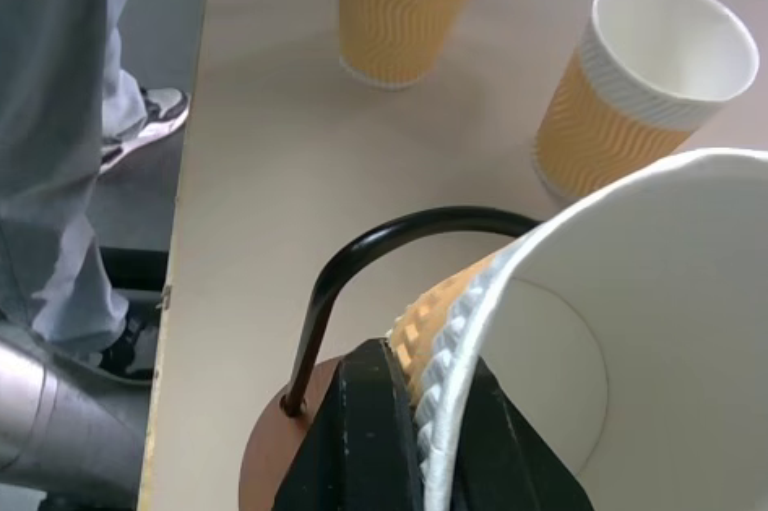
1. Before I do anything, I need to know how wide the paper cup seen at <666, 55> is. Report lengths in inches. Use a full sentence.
The width across the paper cup seen at <666, 55> works out to 2.6 in.
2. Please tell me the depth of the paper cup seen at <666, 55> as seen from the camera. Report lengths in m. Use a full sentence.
The camera sees the paper cup seen at <666, 55> at a depth of 0.300 m.
